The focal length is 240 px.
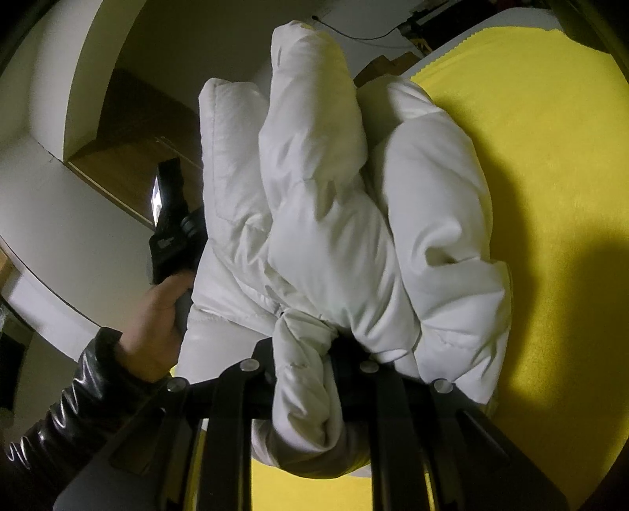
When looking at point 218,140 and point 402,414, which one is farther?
point 218,140

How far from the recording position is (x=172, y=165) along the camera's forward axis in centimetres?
21.0

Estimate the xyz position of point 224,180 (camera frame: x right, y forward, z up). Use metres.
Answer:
(-0.046, 0.117, 0.042)

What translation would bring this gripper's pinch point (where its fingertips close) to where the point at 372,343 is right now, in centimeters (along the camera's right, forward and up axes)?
(2.1, -4.8, 0.6)

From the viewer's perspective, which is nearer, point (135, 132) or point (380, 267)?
point (380, 267)

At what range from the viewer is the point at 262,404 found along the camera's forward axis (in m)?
0.069

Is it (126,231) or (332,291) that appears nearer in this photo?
(332,291)

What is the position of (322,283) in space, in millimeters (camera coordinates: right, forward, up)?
(3, 83, -8)

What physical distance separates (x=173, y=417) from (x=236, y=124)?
145 millimetres

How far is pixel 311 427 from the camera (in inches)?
2.43

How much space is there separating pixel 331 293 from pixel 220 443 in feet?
0.196

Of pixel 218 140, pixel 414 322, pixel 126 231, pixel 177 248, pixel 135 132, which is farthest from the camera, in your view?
pixel 135 132

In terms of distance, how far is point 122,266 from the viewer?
0.752 metres

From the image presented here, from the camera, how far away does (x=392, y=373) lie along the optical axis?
7.6 cm

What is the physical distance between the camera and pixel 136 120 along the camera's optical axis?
1.078 metres

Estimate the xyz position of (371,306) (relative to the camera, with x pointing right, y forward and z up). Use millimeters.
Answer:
(21, 81, -16)

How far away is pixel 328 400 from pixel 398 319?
0.037 m

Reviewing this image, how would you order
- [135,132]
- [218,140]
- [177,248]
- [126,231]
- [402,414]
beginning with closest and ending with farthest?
[402,414], [218,140], [177,248], [126,231], [135,132]

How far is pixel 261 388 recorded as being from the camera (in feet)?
0.246

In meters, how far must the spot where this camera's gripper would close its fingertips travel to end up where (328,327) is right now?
0.040

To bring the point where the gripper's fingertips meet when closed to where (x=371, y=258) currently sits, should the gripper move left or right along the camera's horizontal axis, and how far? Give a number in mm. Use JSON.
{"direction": "right", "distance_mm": 19}

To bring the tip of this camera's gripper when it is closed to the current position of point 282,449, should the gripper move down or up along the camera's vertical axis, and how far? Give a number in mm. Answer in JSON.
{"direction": "down", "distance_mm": 25}

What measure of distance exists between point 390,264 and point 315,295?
0.028 m

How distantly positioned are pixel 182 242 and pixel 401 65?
4.250ft

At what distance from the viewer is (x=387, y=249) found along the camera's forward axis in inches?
3.23

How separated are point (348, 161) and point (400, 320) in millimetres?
63

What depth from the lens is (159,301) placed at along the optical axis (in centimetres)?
18.3
